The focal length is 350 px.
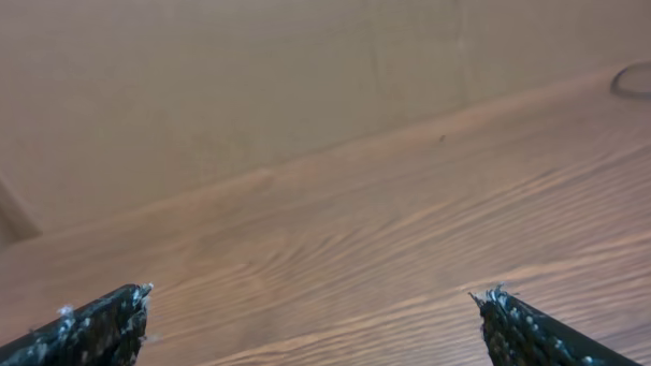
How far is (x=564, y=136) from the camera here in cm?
45.3

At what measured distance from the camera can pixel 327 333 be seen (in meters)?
0.29

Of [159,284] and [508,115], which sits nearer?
[159,284]

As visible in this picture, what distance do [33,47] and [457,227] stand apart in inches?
25.02

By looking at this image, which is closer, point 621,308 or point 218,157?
point 621,308

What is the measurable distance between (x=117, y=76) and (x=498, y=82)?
2.102 ft

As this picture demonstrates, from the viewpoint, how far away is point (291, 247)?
40.6cm

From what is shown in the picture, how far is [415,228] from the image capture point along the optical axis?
1.242ft

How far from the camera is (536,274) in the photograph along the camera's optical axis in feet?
0.95

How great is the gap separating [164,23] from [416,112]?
1.419ft

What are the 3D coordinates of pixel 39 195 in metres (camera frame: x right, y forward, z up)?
(-0.508, 0.603, -0.023)

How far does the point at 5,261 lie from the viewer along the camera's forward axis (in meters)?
0.58

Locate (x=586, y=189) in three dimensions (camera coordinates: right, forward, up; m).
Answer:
(0.268, 0.360, -0.007)

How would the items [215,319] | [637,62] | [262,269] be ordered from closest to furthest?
[215,319] → [262,269] → [637,62]

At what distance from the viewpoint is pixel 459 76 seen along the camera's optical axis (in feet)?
2.00

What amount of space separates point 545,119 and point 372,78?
0.27 metres

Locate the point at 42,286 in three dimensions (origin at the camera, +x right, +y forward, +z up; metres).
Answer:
(-0.399, 0.478, -0.145)

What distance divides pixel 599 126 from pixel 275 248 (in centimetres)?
44.2

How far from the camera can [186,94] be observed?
562 mm

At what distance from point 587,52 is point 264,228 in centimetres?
63.8

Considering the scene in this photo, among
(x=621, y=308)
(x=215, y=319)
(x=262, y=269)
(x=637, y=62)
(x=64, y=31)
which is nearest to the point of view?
(x=621, y=308)

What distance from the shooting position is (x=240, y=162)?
623mm
